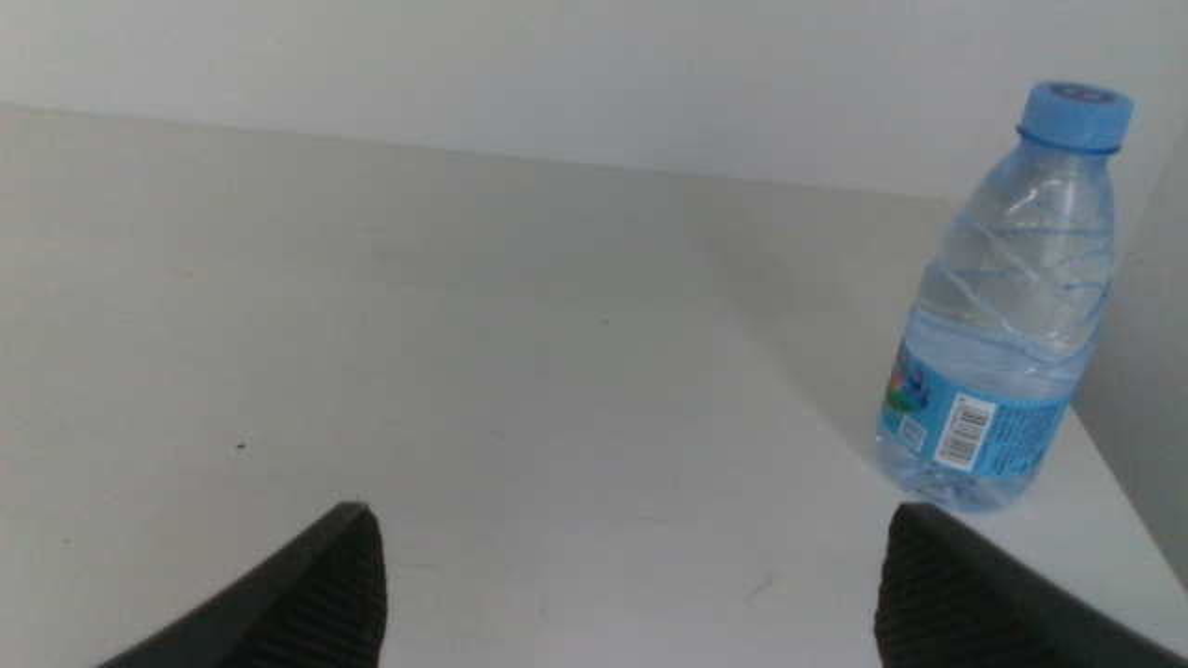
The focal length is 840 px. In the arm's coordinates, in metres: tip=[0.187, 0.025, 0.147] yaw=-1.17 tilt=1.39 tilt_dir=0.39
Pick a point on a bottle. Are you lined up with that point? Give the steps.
Bottle: pixel (1005, 295)
Spot straight below the gripper: below the picture
Offset right in the picture ≈ 0.140 m
Offset up in the picture ≈ 0.175 m
Picture right, in the arm's axes = (cos(yaw), sin(yaw)) = (cos(-1.17), sin(-1.17)) = (0.390, -0.921)
Picture up, in the arm's axes = (-sin(yaw), cos(yaw)) = (0.921, 0.390)
Move = offset right × picture right + offset up × picture up = 0.140 × (0.390, -0.921) + 0.175 × (0.921, 0.390) = (0.216, -0.061) m
Goal = tip + move = (0.187, 0.025) + (0.216, -0.061) = (0.403, -0.036) m
Distance to move = √(0.216² + (-0.061)²) = 0.224 m
Lined up (within 0.02 m)? 0.224 ≥ 0.02, so no
